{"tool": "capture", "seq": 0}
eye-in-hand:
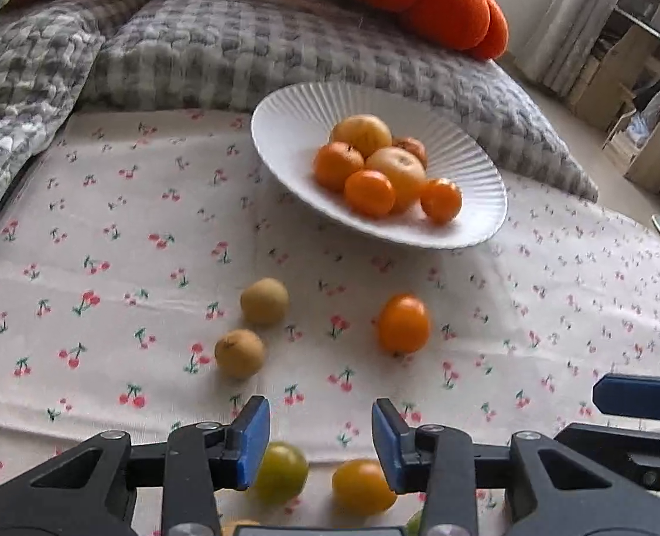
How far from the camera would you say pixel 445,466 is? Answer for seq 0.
81 mm
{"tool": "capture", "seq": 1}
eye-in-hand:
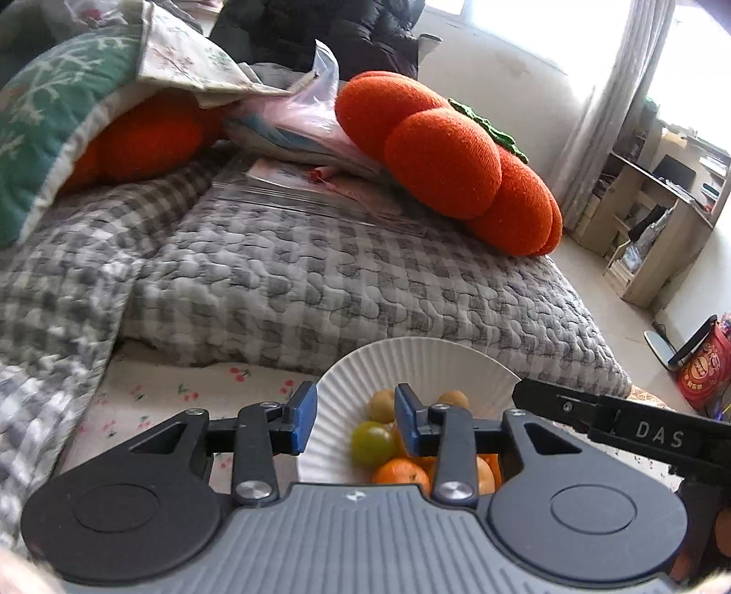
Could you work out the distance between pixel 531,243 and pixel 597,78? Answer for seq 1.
2162 mm
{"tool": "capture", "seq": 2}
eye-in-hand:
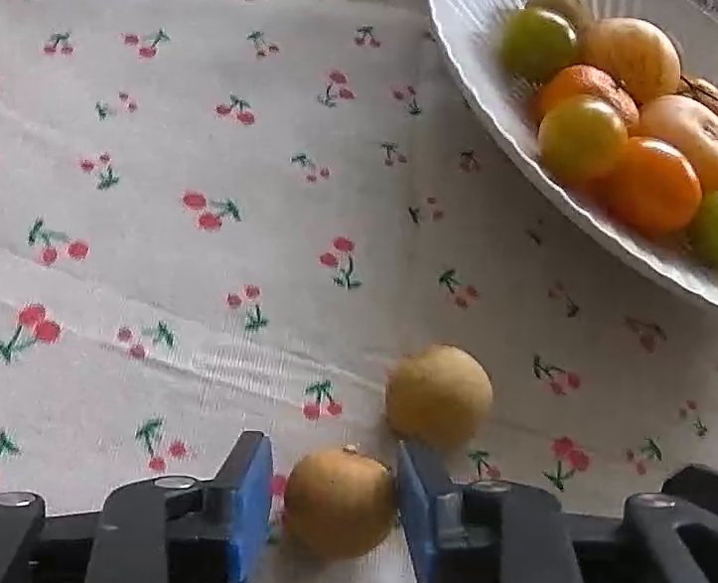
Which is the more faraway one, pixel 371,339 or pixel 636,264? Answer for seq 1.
pixel 636,264
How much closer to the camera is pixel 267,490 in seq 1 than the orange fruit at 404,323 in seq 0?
190 mm
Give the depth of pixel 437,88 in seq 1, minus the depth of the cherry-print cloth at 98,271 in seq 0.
1446 mm
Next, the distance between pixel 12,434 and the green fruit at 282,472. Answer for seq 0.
140 mm
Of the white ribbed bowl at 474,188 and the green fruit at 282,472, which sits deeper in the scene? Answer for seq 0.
the white ribbed bowl
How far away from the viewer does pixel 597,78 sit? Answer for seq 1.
1347 mm
